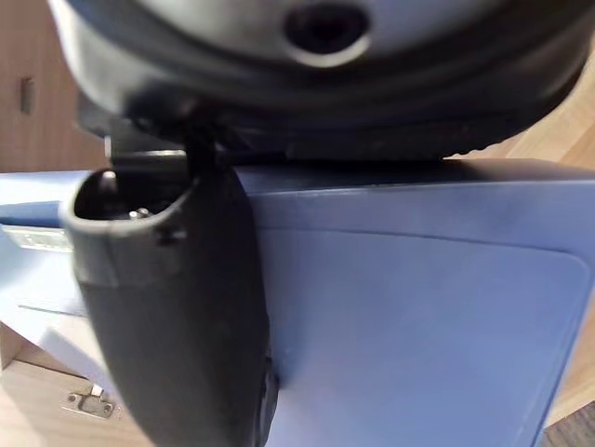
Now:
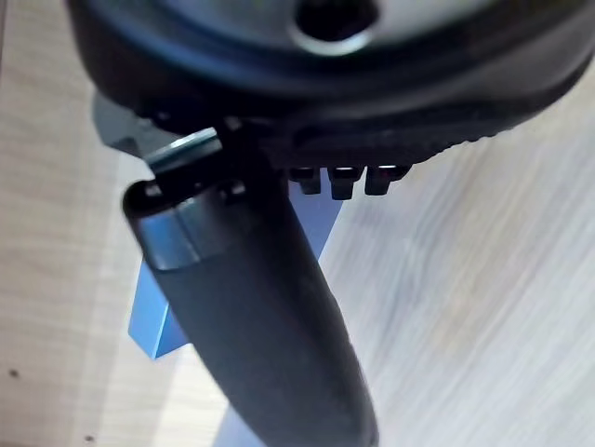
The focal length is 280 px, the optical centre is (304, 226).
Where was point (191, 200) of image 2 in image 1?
moved
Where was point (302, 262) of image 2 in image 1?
on the gripper
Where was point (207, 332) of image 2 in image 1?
on the gripper
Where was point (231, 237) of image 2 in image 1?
on the gripper
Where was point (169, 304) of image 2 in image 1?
on the gripper
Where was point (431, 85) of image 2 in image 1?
on the gripper
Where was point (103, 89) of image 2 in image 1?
on the gripper
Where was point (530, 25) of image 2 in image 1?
on the gripper
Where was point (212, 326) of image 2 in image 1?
on the gripper
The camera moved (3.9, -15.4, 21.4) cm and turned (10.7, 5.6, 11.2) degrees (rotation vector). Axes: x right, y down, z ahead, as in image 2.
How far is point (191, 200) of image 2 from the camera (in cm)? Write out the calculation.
Match in image 1: it moved, so can't triangulate
Estimated depth: about 5.0 cm
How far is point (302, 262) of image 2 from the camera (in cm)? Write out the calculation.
Match in image 1: it moves with the camera, so can't triangulate
Estimated depth: about 6.4 cm
